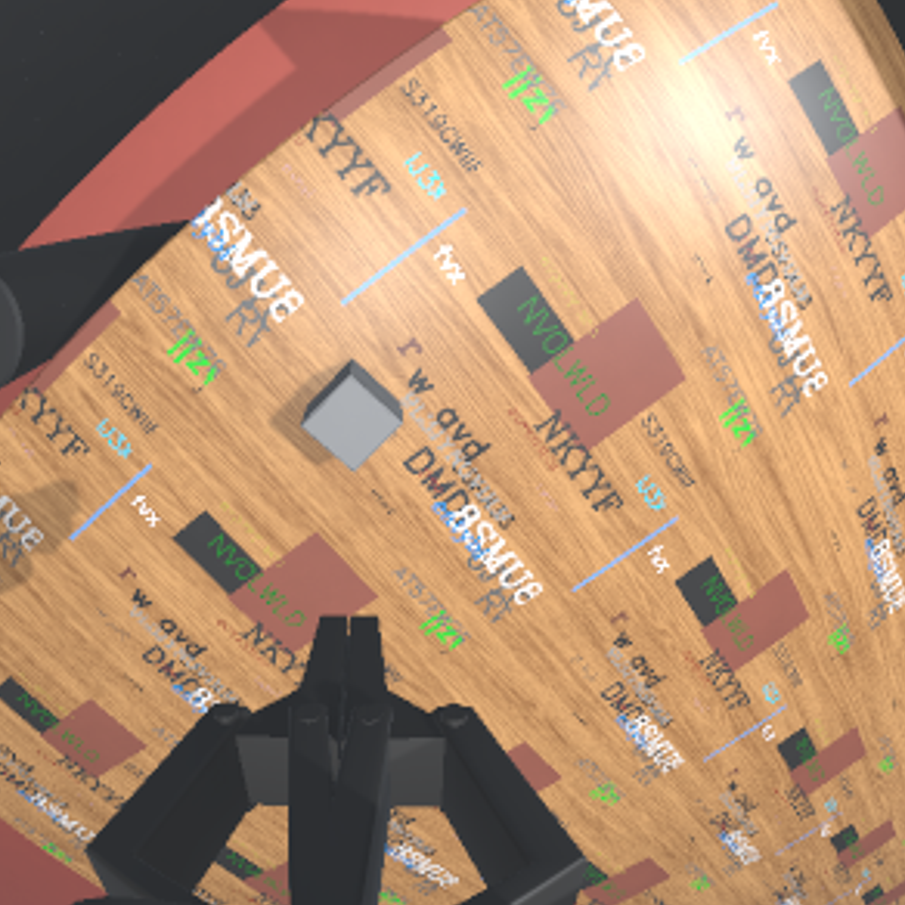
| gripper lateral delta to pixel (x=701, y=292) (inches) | 8.2 to the right |
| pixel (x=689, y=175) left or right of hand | right |
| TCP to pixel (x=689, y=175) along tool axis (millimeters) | 286 |
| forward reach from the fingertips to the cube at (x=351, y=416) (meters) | 0.242 |
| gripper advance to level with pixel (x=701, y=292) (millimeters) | 286 |
